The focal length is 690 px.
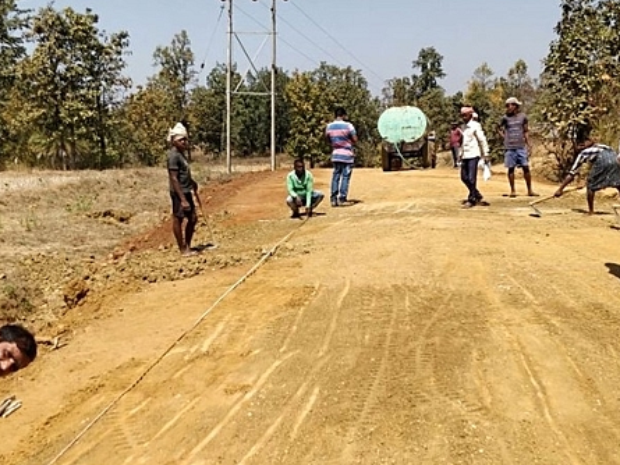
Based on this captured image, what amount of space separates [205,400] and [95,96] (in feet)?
83.8

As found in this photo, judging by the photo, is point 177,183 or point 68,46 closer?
point 177,183

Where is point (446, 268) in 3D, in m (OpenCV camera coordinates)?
(1.27, 0.33, 6.55)

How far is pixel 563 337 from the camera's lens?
4.74 metres

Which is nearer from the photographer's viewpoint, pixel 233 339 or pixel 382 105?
pixel 233 339

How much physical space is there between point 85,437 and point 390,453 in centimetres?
185

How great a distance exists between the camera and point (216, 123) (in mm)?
49298

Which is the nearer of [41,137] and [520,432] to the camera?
[520,432]

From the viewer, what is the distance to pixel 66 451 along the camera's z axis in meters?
3.92

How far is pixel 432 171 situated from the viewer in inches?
792

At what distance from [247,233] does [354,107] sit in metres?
36.7

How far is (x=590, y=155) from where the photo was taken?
9672 millimetres

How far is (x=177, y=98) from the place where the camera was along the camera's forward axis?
4602 centimetres

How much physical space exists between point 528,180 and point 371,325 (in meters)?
7.00

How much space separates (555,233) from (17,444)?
20.8 ft

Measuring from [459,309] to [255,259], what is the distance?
2.96 meters

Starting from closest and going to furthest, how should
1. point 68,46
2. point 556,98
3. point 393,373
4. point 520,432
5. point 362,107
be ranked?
point 520,432 → point 393,373 → point 556,98 → point 68,46 → point 362,107

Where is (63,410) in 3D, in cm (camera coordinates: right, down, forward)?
(-168, 121, 462)

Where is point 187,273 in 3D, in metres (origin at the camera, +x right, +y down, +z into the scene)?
(-1.33, 0.45, 7.46)

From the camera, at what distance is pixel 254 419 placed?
3.94m

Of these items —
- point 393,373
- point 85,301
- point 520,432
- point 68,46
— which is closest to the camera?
point 520,432

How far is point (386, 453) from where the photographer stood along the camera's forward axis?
11.3 feet

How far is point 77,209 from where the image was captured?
13.7 m
